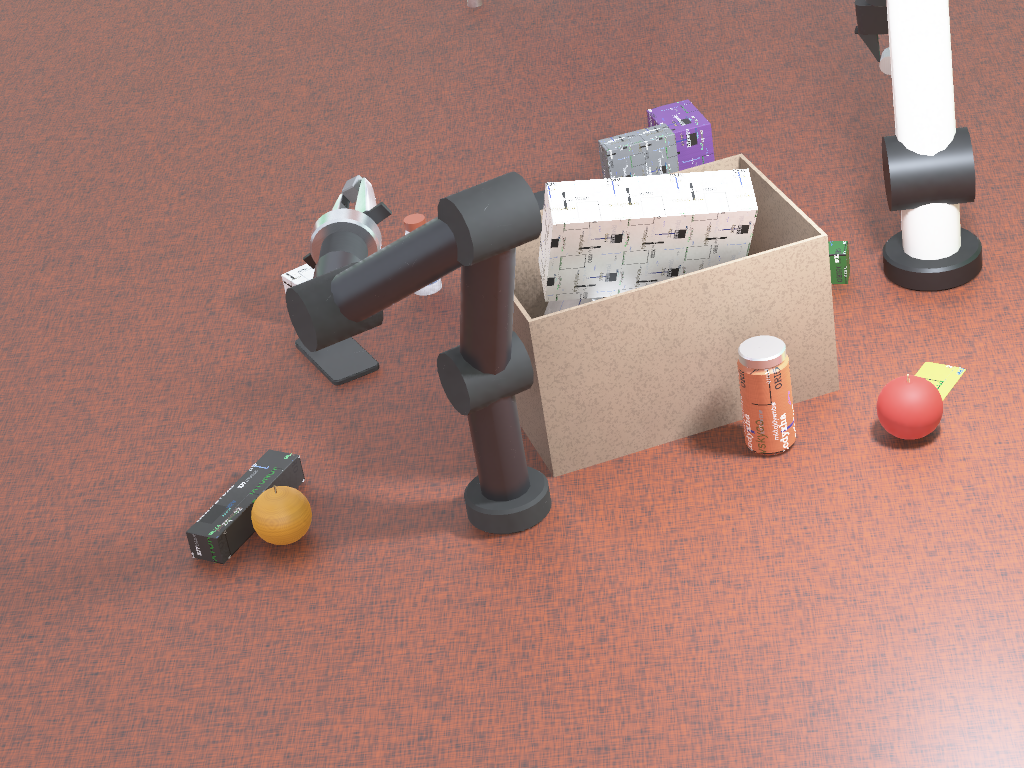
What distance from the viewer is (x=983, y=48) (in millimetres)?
3506

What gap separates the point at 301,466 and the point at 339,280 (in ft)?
1.236

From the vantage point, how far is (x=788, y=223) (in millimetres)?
2710

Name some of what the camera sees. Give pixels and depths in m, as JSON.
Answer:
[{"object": "phone", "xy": [341, 361], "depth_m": 2.939}, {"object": "jar", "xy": [766, 395], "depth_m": 2.568}]

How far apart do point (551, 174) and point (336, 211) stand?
2.831 ft

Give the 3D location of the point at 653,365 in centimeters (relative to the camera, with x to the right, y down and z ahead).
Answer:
(17.0, -2.2, 261.5)

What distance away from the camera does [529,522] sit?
255.4 centimetres

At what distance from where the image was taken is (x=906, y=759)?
214.2 cm

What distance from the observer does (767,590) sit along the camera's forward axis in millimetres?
2400

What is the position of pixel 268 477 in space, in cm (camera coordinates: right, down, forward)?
(-29.8, 11.4, 266.5)

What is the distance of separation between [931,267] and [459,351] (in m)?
0.743

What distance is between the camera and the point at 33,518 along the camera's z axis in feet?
8.975

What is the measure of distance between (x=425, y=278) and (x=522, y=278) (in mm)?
460

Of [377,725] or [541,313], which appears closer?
[377,725]

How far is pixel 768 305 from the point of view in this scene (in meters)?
2.626

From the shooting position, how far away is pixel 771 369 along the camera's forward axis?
2.555m

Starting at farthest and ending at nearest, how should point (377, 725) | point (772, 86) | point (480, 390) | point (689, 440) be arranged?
1. point (772, 86)
2. point (689, 440)
3. point (480, 390)
4. point (377, 725)

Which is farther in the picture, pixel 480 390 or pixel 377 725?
pixel 480 390
